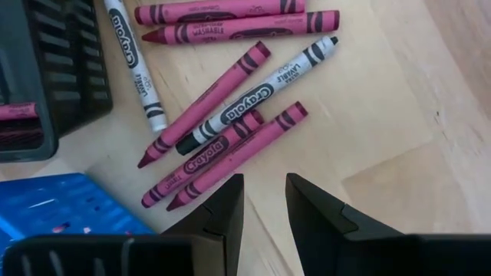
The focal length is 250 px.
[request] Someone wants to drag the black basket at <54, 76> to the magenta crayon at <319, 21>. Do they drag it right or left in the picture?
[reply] Right.
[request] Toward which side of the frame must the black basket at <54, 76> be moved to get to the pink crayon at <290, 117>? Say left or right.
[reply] Right.
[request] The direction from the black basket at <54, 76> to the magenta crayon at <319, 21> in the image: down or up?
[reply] Up.
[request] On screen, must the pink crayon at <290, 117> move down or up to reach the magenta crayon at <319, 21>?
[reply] Up.
